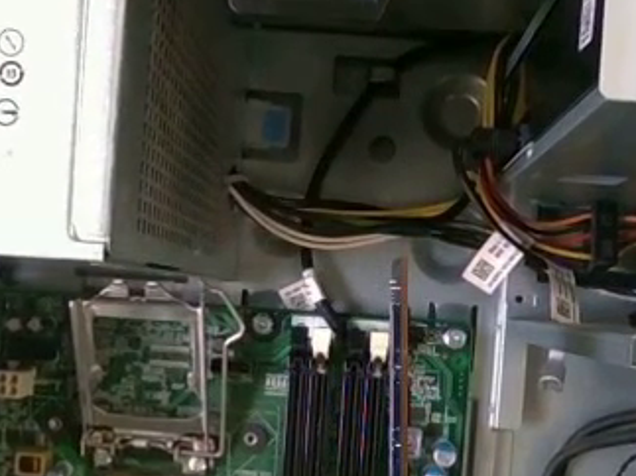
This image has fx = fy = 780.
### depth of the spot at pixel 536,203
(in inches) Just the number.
10.4

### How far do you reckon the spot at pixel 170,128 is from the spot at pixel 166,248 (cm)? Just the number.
3.0

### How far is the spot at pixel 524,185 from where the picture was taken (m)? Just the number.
0.246

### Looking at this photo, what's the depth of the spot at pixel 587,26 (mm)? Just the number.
163

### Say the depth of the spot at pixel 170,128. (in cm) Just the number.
19.6

